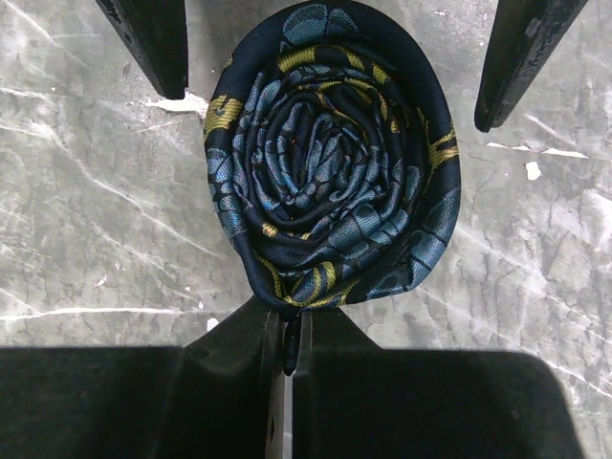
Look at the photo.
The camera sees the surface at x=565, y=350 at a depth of seven inches.
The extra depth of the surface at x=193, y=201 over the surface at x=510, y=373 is five inches.
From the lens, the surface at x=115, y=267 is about six inches away.
